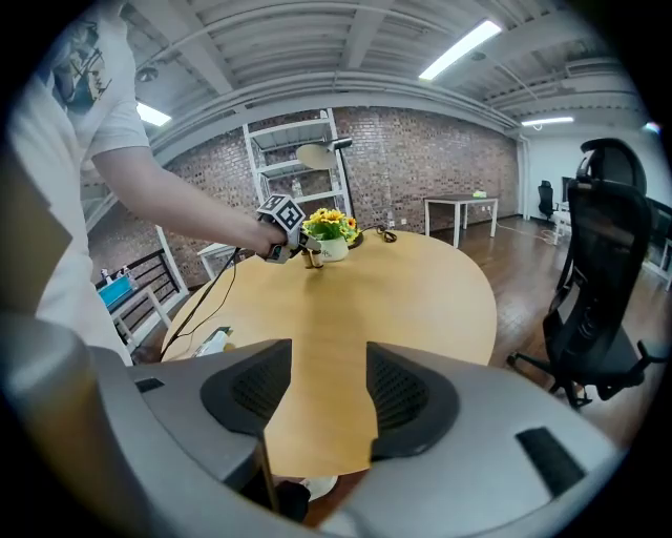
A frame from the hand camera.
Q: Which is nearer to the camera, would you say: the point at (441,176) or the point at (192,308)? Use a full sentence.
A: Depth-wise, of the point at (441,176) and the point at (192,308), the nearer is the point at (192,308).
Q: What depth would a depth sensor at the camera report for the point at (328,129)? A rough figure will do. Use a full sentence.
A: The scene depth at the point at (328,129) is 1.7m.
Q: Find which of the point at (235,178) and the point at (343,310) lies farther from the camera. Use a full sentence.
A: When the point at (235,178) and the point at (343,310) are compared by camera distance, the farther is the point at (235,178).
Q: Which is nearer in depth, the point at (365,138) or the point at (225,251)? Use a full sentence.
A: Comparing how far the point at (365,138) and the point at (225,251) are from the camera, the nearer is the point at (225,251).
